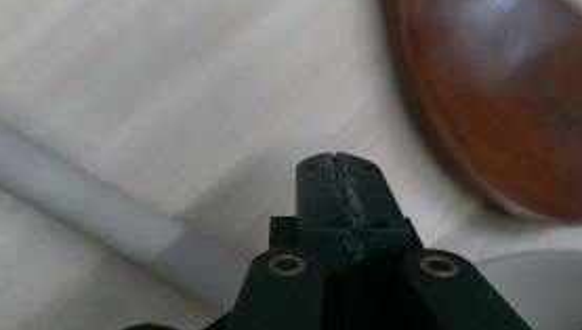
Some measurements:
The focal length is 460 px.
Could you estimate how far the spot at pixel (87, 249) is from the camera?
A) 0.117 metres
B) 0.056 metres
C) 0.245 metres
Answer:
A
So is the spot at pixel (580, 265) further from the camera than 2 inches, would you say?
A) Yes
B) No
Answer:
A
